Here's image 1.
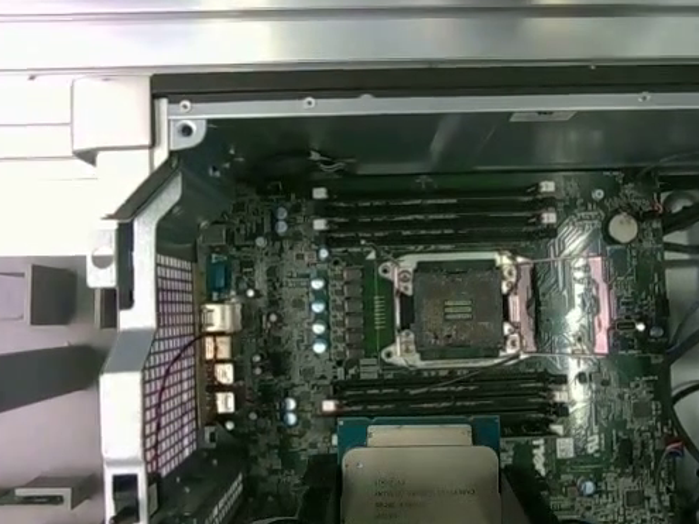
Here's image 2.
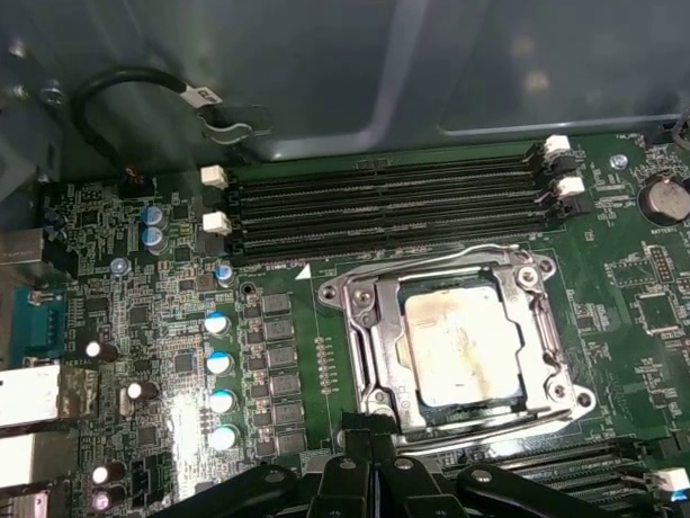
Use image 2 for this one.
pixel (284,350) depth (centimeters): 16.8
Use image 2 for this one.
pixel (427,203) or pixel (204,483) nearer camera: pixel (204,483)
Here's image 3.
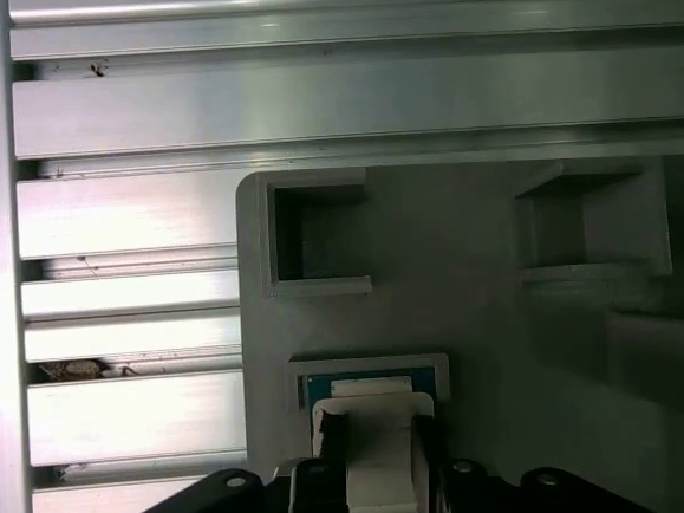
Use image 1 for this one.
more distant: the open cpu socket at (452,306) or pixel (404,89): open cpu socket at (452,306)
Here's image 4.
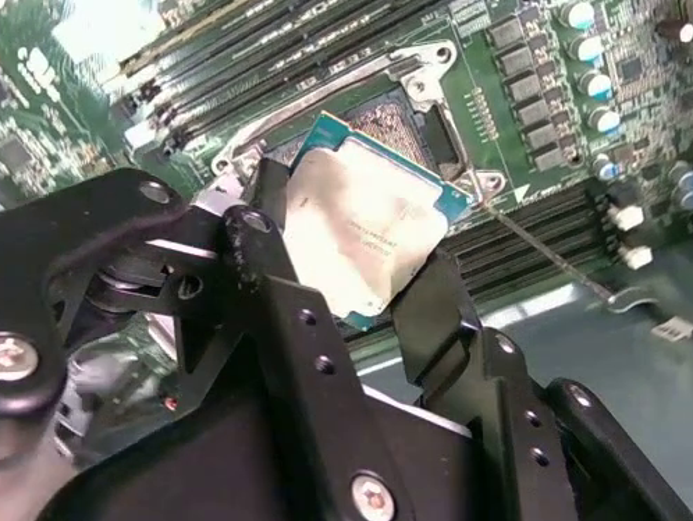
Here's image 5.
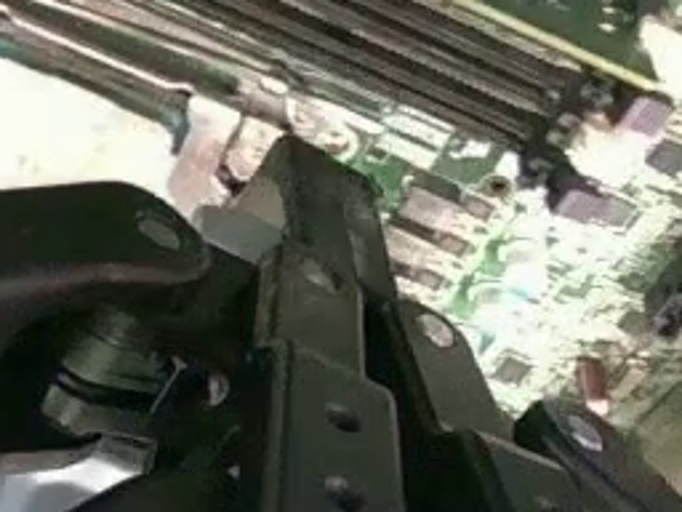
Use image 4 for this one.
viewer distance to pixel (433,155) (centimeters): 21.8
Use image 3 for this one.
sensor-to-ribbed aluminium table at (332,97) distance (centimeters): 18.8
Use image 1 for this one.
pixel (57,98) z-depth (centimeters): 40.9
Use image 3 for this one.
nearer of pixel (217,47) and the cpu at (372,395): cpu at (372,395)
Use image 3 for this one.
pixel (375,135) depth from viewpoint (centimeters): 18.8
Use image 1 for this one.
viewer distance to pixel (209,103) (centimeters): 23.1
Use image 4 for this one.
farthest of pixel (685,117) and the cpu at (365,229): pixel (685,117)
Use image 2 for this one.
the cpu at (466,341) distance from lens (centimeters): 17.4
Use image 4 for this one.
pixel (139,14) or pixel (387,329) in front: pixel (139,14)
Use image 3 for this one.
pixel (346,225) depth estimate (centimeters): 18.0
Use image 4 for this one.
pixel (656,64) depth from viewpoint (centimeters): 20.4
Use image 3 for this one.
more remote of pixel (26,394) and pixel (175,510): pixel (26,394)
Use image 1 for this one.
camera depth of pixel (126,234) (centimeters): 24.4
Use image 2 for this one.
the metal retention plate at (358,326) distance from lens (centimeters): 17.5
